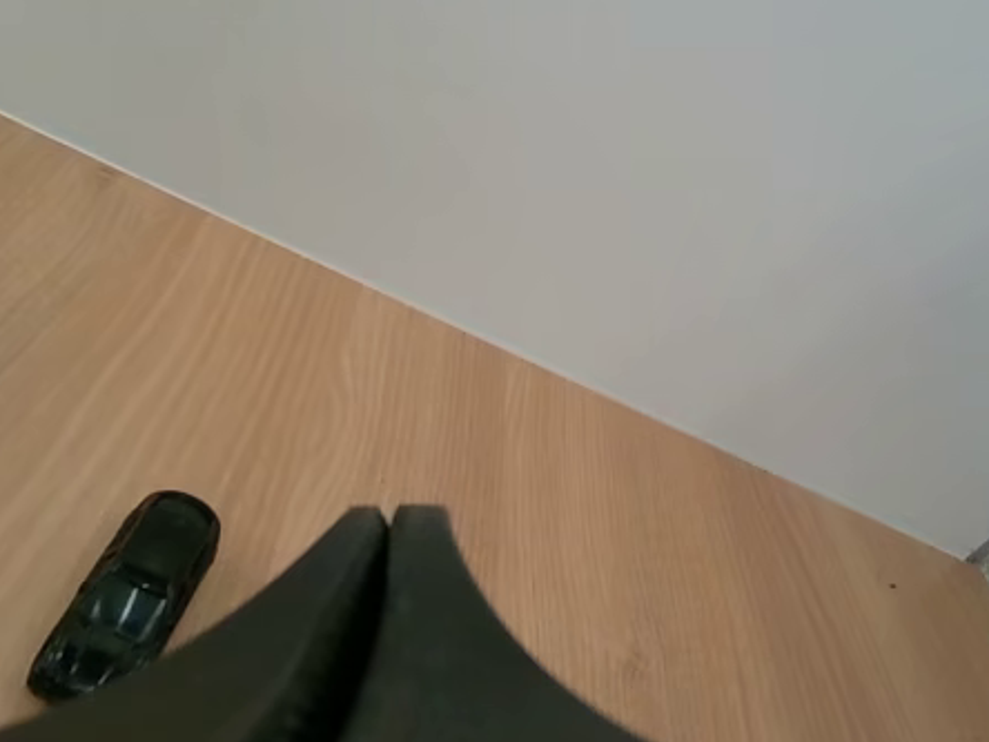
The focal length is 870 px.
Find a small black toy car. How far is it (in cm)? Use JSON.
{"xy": [128, 596], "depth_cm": 23.2}
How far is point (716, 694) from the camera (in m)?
0.34
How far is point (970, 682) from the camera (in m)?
0.44
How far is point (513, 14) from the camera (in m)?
0.37
